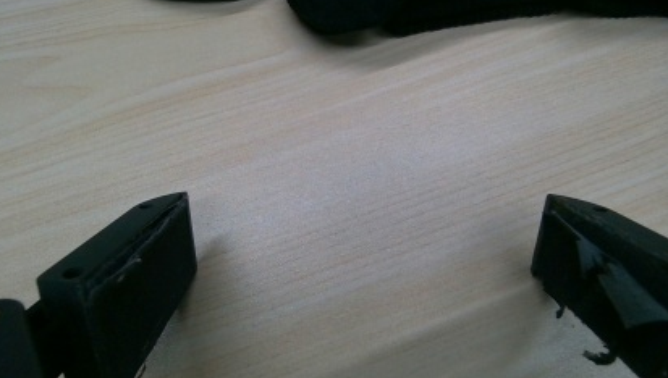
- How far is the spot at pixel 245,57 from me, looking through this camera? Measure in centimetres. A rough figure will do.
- 13 centimetres
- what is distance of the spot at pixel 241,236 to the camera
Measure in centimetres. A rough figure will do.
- 10 centimetres
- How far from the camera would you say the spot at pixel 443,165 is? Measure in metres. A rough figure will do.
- 0.11 metres
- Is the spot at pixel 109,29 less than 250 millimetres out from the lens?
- yes
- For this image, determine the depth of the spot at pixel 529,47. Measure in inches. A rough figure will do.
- 5 inches
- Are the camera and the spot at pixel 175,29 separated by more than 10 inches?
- no
